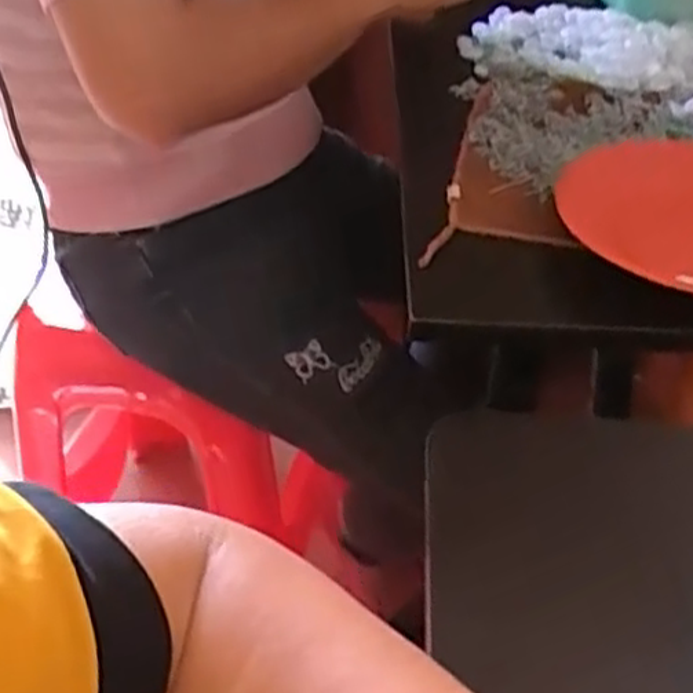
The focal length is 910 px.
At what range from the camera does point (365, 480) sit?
849mm

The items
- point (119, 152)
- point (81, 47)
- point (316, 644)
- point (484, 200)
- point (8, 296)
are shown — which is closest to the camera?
point (316, 644)

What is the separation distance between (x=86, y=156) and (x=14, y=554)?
670 mm

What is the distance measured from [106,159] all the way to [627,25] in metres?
0.53

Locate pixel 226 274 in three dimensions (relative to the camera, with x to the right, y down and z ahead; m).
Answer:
(-0.102, -0.060, 0.800)

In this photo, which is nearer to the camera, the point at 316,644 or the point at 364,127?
the point at 316,644

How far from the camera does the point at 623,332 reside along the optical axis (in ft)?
1.78

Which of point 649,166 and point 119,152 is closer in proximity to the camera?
point 649,166

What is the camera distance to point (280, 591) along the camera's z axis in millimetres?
275

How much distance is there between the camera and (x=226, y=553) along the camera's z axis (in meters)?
0.29

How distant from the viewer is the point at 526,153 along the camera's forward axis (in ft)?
2.34

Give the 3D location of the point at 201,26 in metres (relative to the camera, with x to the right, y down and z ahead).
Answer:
(-0.109, -0.242, 0.731)

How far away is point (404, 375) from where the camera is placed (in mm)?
826

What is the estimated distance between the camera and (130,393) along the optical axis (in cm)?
107.7

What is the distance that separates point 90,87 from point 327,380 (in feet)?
1.04

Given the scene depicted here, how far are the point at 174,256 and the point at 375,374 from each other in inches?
8.33

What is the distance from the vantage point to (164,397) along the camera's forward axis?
1085 mm

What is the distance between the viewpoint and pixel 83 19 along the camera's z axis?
71.0 cm

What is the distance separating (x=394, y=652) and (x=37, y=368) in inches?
33.83

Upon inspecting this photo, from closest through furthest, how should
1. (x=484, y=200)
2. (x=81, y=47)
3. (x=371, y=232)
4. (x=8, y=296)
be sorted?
(x=484, y=200)
(x=81, y=47)
(x=371, y=232)
(x=8, y=296)

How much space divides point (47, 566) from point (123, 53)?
613mm

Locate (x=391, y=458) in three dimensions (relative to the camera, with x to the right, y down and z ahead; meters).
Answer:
(0.042, 0.104, 0.832)

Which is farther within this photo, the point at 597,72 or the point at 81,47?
the point at 597,72
